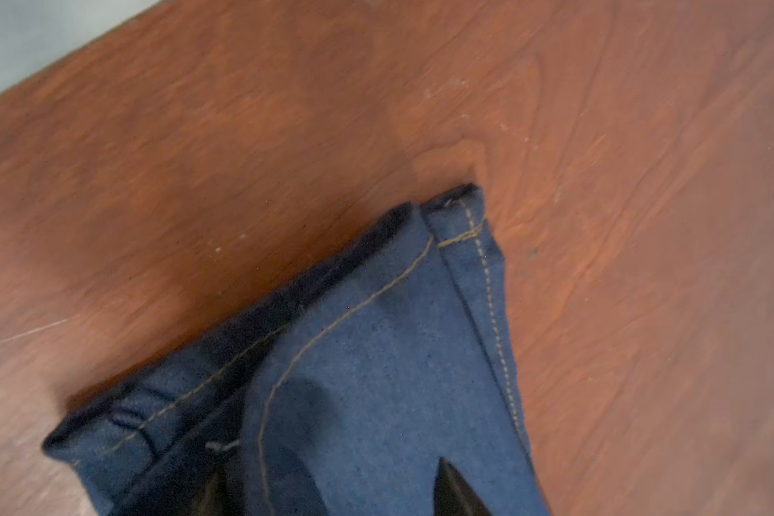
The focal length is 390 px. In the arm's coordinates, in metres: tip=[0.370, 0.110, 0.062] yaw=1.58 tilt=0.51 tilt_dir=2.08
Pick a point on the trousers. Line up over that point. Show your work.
Trousers: pixel (356, 379)
Going straight down, the gripper lands at: (294, 425)
Offset right in the picture ≈ 0.022 m
Offset up in the picture ≈ 0.007 m
Picture right, in the arm's axes = (cos(yaw), sin(yaw)) = (cos(1.58), sin(1.58)) = (-0.009, 1.000)
Picture up, in the arm's axes = (-sin(yaw), cos(yaw)) = (-1.000, -0.009)
Move = offset right * picture right + offset up * picture up = 0.022 * (-0.009, 1.000) + 0.007 * (-1.000, -0.009) = (-0.007, 0.022) m
New position = tip + move = (0.370, 0.110) + (-0.007, 0.022) = (0.363, 0.132) m
Length of the move = sqrt((-0.007)^2 + 0.022^2) = 0.023 m
Lined up before moving (within 0.02 m)? 0.023 >= 0.02, so no
